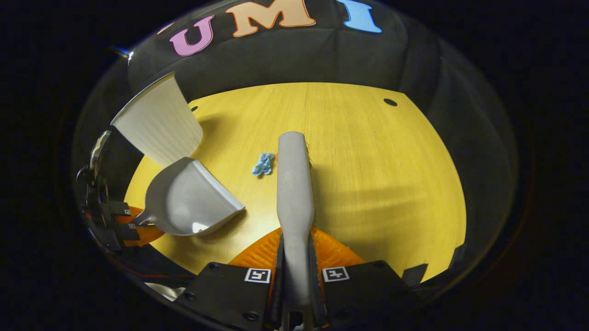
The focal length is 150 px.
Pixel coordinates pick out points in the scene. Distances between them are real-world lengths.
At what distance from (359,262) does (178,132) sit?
376mm

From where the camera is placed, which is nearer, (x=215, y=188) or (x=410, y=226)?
(x=410, y=226)

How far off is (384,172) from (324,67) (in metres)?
0.468

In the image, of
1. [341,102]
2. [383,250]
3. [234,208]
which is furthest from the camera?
[341,102]

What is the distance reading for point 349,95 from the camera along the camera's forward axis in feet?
1.187

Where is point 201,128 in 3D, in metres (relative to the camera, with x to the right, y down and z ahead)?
(-0.237, -0.155, 0.334)

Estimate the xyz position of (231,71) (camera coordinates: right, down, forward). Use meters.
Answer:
(-0.228, -0.476, 0.407)

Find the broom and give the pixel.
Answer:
(294, 179)

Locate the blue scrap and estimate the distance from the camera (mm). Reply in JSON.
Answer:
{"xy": [263, 164], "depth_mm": 243}

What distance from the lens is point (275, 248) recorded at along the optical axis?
0.348 feet

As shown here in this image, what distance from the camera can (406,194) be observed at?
192 millimetres

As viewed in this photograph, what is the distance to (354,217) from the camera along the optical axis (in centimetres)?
19.1

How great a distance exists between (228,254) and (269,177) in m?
0.152

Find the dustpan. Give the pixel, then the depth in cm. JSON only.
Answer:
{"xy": [188, 202], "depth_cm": 23.1}

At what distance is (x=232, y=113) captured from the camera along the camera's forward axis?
371 millimetres

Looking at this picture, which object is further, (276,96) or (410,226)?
(276,96)

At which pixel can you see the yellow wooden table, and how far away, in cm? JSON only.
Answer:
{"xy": [377, 174], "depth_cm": 21.8}

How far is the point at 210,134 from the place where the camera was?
32.9cm

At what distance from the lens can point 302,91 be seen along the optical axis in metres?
0.395

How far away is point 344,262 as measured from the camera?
8.4cm

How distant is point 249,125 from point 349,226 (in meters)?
0.310
